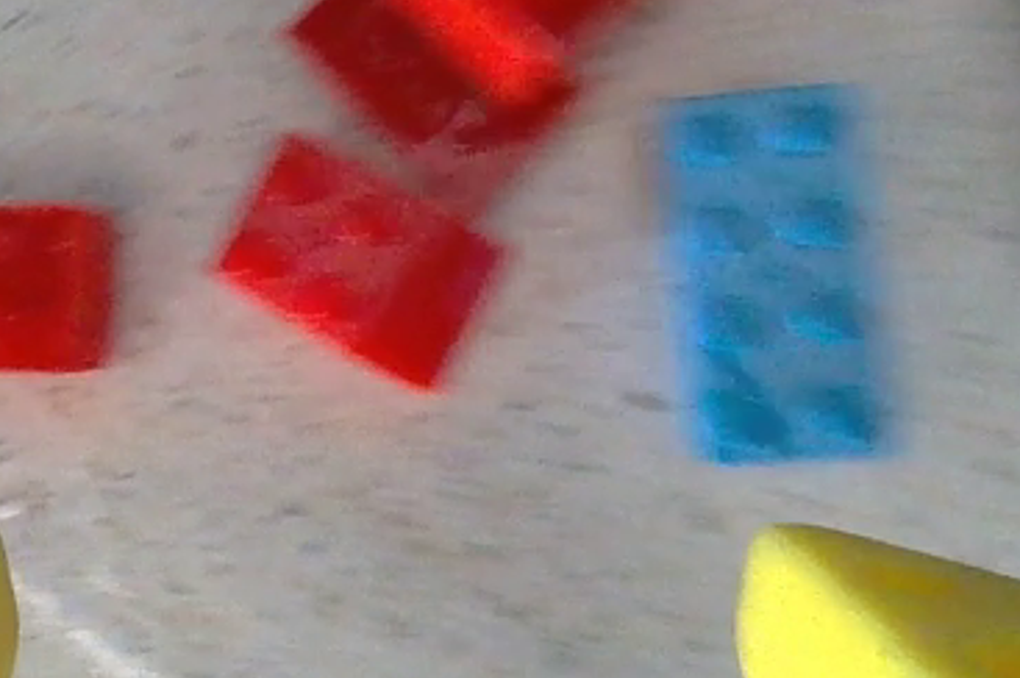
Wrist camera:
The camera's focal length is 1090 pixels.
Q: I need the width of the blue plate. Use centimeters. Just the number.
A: 3.2
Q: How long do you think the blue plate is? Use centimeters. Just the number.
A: 6.3
